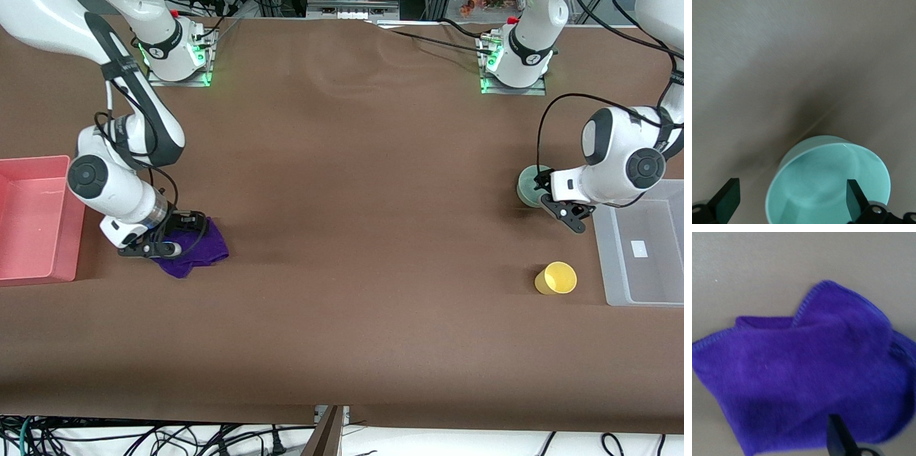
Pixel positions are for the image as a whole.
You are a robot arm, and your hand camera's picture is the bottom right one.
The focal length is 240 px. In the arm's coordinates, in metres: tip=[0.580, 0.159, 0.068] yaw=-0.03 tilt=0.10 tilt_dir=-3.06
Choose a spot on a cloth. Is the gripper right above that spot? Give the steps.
Cloth: pixel (813, 376)
Going straight down, the gripper lands at: (764, 398)
Offset right in the picture ≈ 0.039 m
Offset up in the picture ≈ 0.018 m
Picture right, in the arm's axes = (cos(yaw), sin(yaw)) = (cos(-0.03), sin(-0.03)) = (1.000, -0.030)
Picture up, in the arm's axes = (-sin(yaw), cos(yaw)) = (0.030, 1.000)
Move = offset right × picture right + offset up × picture up = 0.039 × (1.000, -0.030) + 0.018 × (0.030, 1.000) = (0.040, 0.017) m
Goal = tip + move = (0.580, 0.159) + (0.040, 0.017) = (0.620, 0.176) m
Distance to move = √(0.040² + 0.017²) = 0.043 m
Lined up (within 0.02 m)? 0.043 ≥ 0.02, so no
